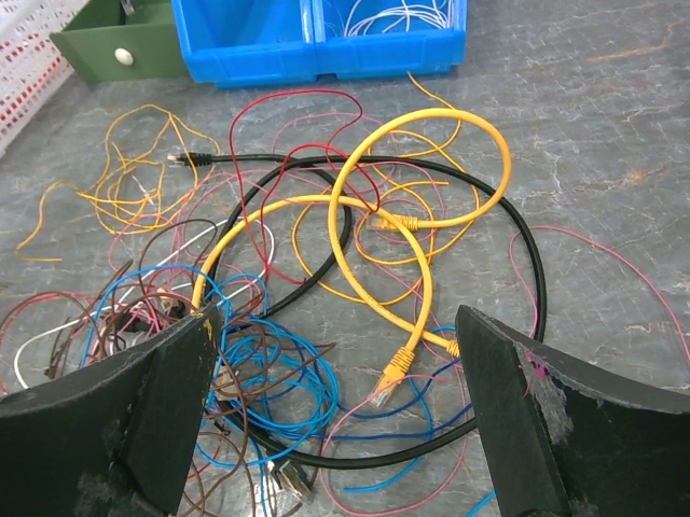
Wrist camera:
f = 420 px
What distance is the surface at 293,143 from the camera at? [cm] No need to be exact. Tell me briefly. Looking through the camera, the surface at 293,143 is about 44 centimetres away.
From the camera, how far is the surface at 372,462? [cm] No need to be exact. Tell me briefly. The surface at 372,462 is at a depth of 25 centimetres.
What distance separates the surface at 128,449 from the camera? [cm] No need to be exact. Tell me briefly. The z-distance from the camera to the surface at 128,449 is 9 centimetres.
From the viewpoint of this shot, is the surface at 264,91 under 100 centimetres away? yes
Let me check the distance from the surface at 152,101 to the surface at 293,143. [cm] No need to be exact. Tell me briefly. Measured point to point, the surface at 152,101 and the surface at 293,143 are 22 centimetres apart.
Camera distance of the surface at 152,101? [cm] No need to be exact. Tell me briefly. Measured from the camera, the surface at 152,101 is 53 centimetres away.
